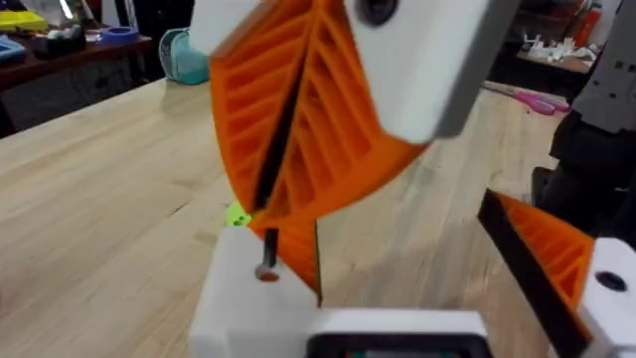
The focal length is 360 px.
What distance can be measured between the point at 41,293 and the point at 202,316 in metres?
0.301

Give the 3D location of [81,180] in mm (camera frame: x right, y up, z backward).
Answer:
(-289, 3, -449)

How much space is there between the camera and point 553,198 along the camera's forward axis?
414 millimetres

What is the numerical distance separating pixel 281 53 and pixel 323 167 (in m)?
0.043

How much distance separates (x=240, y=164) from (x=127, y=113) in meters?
0.549

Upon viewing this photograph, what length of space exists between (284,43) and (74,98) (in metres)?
2.872

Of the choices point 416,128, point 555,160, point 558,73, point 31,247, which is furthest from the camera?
point 558,73

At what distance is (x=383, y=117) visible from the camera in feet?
0.327

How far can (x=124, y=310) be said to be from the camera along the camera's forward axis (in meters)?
0.311

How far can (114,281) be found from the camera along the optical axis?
13.12 inches

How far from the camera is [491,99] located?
2.563 feet

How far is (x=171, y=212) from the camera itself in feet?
1.364

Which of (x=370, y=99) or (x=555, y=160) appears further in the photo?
(x=555, y=160)

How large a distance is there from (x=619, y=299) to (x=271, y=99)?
0.470 feet

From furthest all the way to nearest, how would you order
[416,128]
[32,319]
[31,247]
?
[31,247] > [32,319] > [416,128]

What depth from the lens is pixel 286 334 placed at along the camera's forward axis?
0.318 feet

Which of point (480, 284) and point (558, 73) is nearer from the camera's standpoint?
point (480, 284)

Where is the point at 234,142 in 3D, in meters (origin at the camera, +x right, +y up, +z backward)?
(-0.032, 0.016, -0.142)

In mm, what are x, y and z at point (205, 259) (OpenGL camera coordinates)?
(-110, -77, -363)

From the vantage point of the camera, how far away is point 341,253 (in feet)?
1.255

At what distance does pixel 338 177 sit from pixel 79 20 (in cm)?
152.4

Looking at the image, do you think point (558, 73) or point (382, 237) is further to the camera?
point (558, 73)

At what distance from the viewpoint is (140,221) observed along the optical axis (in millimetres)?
400
